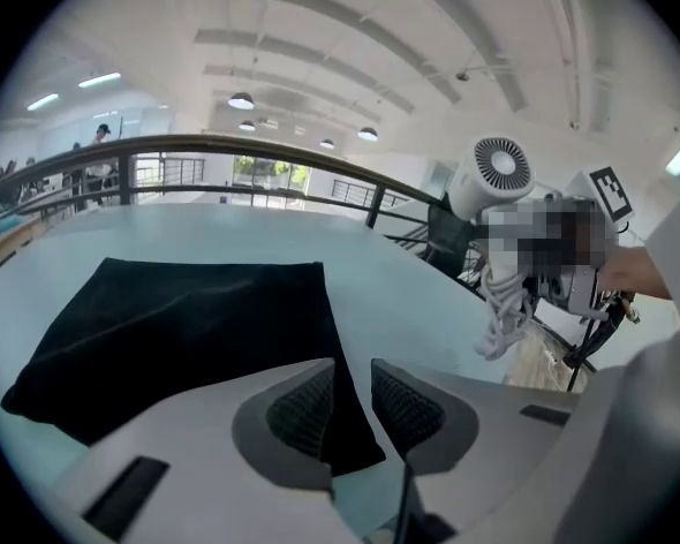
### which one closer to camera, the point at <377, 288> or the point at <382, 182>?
the point at <377, 288>

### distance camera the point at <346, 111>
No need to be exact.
4533 millimetres

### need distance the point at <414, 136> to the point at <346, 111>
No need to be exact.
2431 millimetres

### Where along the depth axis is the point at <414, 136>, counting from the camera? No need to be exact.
4027 millimetres

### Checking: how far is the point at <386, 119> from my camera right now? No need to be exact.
4475 millimetres

